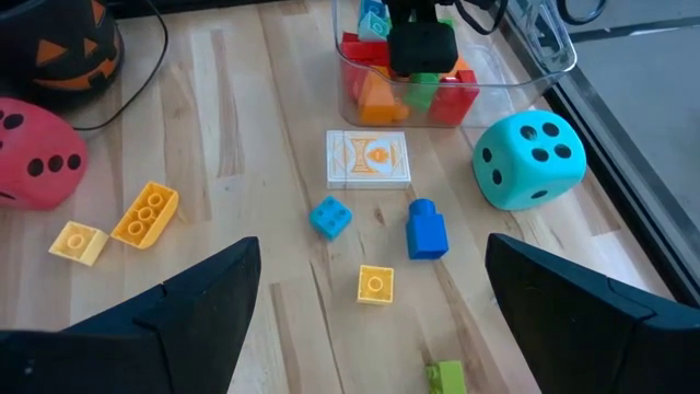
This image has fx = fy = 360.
Suppose a caption reads 'the yellow plastic block seen at (139, 229) appears on the right side of the small green plastic block seen at (445, 377)'. Is the caption correct?
No.
Turn the image upside down: which of the teal die seen at (528, 149) or the yellow plastic block seen at (139, 229) would now appear higher?
The yellow plastic block.
In which direction, rightward or leftward from the camera, would a sideways sweep of the teal die seen at (528, 149) bring it into contact with the yellow plastic block seen at (139, 229)?
Leftward.
Is 'go right' good advice for getting the gripper to the small green plastic block seen at (445, 377), judging by the camera view?
Yes.
Relative to the teal die seen at (528, 149), is the camera's pointing error a rightward one?
No.
If the gripper ignored the item closer to the image's top edge, which of the teal die seen at (528, 149) or the small green plastic block seen at (445, 377) would it pick?
The small green plastic block.
